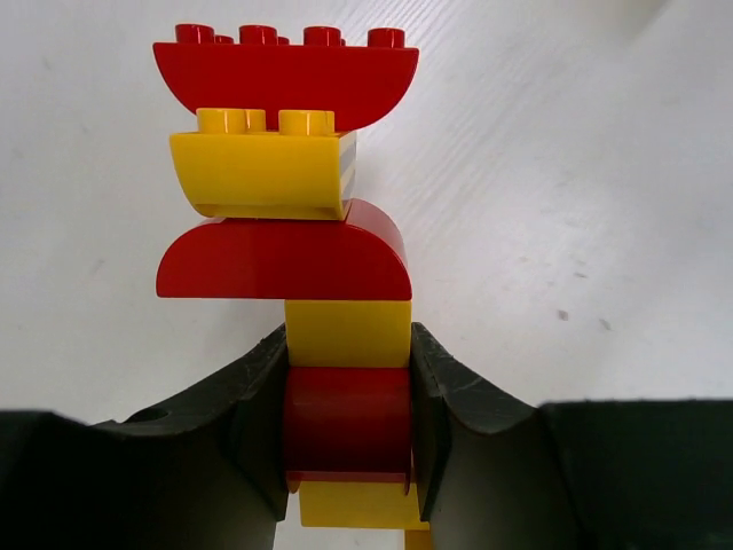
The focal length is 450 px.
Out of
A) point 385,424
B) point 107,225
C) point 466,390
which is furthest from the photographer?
point 107,225

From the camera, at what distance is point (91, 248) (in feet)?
0.736

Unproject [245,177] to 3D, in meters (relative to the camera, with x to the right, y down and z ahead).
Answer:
(-0.024, -0.020, 0.085)

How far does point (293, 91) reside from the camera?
0.105m

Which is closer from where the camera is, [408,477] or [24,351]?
[408,477]

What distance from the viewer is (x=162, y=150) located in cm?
22.0

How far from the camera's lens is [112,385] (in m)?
0.237

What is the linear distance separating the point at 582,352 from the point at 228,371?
8.78 inches

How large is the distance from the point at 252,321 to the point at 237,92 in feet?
0.495

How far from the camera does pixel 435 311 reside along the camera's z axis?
24.7 cm

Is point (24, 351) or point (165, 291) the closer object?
point (165, 291)

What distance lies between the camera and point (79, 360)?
23.3cm

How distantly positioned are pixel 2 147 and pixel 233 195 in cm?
20.1

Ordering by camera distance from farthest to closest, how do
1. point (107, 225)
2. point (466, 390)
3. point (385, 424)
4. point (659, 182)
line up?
point (659, 182)
point (107, 225)
point (385, 424)
point (466, 390)

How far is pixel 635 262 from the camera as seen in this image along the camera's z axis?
25.3 centimetres

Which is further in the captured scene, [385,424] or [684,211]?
[684,211]

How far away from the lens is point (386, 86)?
106mm

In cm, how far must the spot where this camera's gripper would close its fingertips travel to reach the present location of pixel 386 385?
4.0

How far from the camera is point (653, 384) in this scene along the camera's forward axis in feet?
0.875

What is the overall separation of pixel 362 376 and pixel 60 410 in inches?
8.23

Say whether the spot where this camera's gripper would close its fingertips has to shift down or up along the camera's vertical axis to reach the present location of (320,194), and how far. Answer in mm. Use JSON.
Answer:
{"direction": "up", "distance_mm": 33}

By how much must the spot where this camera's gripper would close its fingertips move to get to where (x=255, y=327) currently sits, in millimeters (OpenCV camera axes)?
(-55, 8, 89)

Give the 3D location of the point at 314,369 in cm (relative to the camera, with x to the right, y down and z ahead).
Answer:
(-1.4, 2.3, 11.6)

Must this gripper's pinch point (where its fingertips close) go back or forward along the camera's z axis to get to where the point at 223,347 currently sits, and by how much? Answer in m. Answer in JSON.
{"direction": "forward", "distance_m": 0.089}

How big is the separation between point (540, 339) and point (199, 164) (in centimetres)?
22.1

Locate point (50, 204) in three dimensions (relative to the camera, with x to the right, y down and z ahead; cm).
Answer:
(-15.8, -3.8, 21.9)

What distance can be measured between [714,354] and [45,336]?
37.8 cm
